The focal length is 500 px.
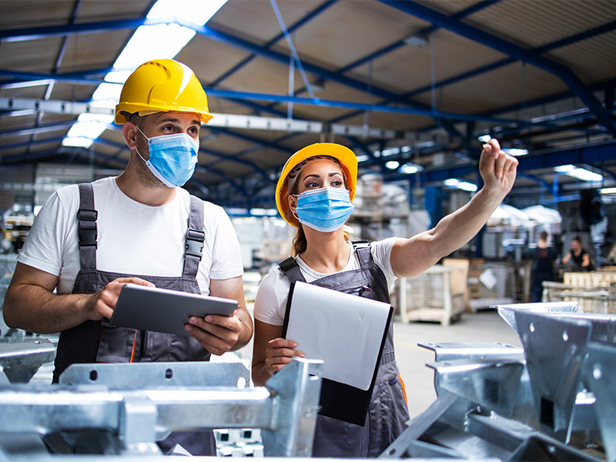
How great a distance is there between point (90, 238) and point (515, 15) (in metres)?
8.41

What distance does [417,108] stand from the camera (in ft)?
40.9

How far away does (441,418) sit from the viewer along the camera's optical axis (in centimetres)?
114

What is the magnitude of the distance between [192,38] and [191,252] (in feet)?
31.9

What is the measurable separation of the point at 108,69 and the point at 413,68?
695cm

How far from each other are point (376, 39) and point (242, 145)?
9.78m

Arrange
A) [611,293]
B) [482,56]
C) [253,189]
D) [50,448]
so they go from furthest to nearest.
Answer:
1. [253,189]
2. [482,56]
3. [611,293]
4. [50,448]

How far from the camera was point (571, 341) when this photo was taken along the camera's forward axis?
90cm

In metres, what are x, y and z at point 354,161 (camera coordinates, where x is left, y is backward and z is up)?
(-0.20, -2.16, 0.30)

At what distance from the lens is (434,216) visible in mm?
13131

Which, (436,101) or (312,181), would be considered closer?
(312,181)

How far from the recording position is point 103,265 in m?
1.66

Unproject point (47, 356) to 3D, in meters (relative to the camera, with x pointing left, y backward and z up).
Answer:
(0.79, -1.47, -0.38)

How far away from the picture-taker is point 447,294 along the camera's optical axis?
9525 millimetres

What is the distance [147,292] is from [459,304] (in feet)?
32.0

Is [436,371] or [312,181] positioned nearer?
[436,371]

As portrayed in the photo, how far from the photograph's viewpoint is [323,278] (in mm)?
1854

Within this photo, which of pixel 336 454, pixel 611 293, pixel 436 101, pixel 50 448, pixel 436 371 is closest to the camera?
pixel 436 371

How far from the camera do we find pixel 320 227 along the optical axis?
1.96 metres

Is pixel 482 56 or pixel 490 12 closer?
pixel 490 12

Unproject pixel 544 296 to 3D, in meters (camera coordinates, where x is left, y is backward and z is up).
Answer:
(-2.94, -6.25, -0.81)

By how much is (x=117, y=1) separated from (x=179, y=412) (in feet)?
30.0

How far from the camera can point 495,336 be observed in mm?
8500
